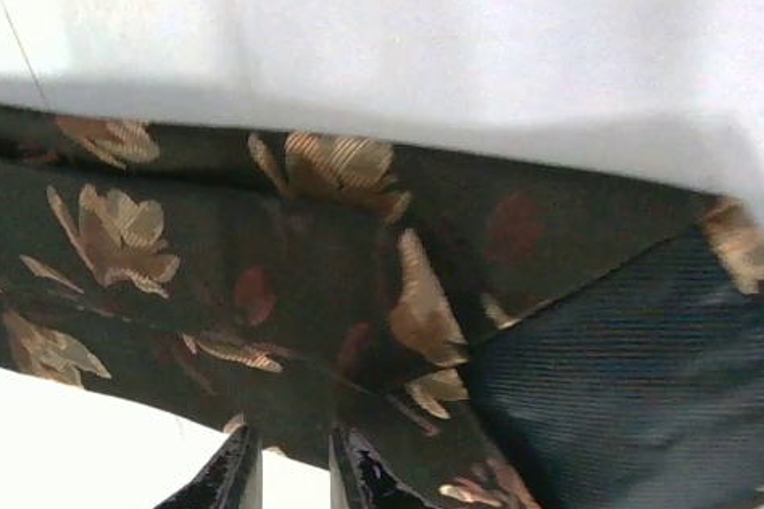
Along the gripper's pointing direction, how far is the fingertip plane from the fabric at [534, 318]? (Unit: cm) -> 0.6 cm
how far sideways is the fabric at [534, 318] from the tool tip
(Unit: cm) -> right: 4.5 cm
